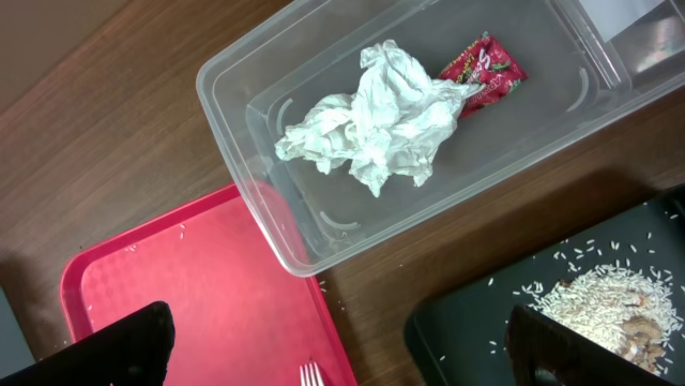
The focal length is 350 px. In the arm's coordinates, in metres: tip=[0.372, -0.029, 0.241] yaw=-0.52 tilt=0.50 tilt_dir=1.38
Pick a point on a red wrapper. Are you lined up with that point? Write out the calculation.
Red wrapper: pixel (484, 65)
Where the gripper would land: (385, 239)
Offset right in the image ≈ 0.090 m
Offset up in the image ≈ 0.156 m
Image right, in the arm's axes = (cos(yaw), sin(yaw)) = (cos(-0.52), sin(-0.52)) = (0.868, -0.497)
Image up, in the arm's axes = (-sin(yaw), cos(yaw)) = (0.497, 0.868)
Move = offset right × image right + offset up × image up = 0.090 × (0.868, -0.497) + 0.156 × (0.497, 0.868) = (0.156, 0.091) m
New position = tip + move = (0.372, -0.029) + (0.156, 0.091) = (0.528, 0.062) m
Distance to move = √(0.156² + 0.091²) = 0.181 m
Lined up (within 0.02 m)? 0.181 ≥ 0.02, so no
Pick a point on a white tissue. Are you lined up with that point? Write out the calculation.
White tissue: pixel (381, 128)
Where the gripper would land: (385, 239)
Offset right in the image ≈ -0.001 m
Offset up in the image ≈ 0.100 m
Image right, in the arm's axes = (cos(yaw), sin(yaw)) = (cos(-0.52), sin(-0.52)) = (0.868, -0.497)
Image up, in the arm's axes = (-sin(yaw), cos(yaw)) = (0.497, 0.868)
Move = offset right × image right + offset up × image up = -0.001 × (0.868, -0.497) + 0.100 × (0.497, 0.868) = (0.049, 0.087) m
New position = tip + move = (0.372, -0.029) + (0.049, 0.087) = (0.421, 0.058) m
Distance to move = √(0.049² + 0.087²) = 0.100 m
Lined up (within 0.02 m)? 0.100 ≥ 0.02, so no
